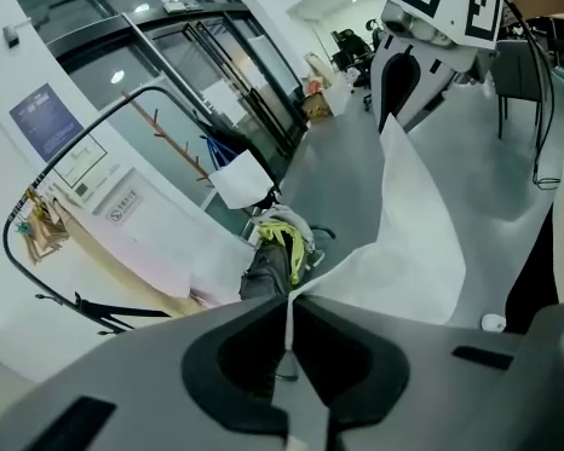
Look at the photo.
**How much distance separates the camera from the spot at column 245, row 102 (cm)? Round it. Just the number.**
214

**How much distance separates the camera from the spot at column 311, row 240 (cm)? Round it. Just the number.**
128

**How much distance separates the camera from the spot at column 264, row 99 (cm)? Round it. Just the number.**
242

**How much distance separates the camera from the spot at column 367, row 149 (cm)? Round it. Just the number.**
190

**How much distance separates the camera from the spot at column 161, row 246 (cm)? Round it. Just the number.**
111

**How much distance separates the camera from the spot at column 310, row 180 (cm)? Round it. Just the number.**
219

